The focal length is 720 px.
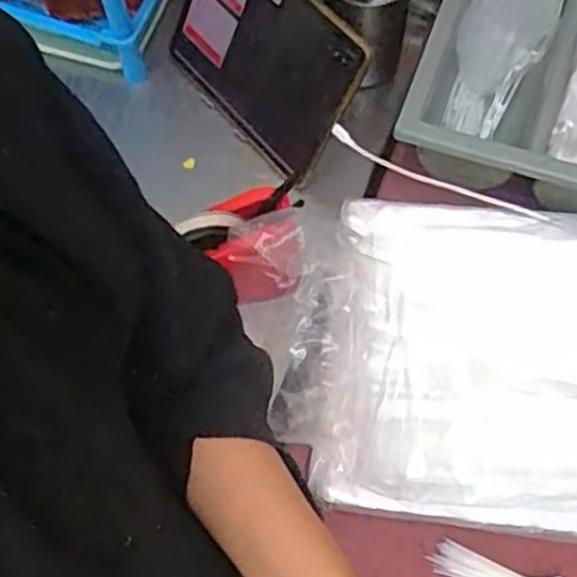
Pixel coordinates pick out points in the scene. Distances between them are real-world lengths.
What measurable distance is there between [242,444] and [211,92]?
0.563 metres

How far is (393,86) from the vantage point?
0.902 meters

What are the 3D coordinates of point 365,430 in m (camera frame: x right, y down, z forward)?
(0.066, 0.123, 0.614)

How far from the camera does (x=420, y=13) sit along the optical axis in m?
0.935

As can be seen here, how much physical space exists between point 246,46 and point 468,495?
534mm

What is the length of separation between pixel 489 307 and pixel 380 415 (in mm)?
144

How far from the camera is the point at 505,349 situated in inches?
25.55

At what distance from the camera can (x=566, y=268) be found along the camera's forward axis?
0.672 metres

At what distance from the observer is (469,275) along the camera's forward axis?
2.216 ft

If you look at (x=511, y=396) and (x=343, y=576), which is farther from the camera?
(x=511, y=396)

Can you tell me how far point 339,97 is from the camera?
2.500ft

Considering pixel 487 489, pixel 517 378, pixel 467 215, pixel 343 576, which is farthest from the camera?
pixel 467 215

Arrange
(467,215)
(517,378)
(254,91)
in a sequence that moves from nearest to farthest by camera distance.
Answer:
(517,378) < (467,215) < (254,91)

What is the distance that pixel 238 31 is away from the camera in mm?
829

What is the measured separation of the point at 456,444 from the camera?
602 millimetres

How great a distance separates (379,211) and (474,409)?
22.6 centimetres

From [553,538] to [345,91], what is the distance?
0.468m

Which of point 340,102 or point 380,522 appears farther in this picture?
point 340,102

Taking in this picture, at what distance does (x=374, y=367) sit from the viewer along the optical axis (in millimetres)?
659

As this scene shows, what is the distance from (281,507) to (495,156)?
429 mm

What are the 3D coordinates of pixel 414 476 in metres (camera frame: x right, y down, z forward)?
(0.104, 0.155, 0.586)

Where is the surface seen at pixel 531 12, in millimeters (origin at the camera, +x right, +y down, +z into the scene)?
(265, -299, 833)

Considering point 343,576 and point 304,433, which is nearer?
point 343,576
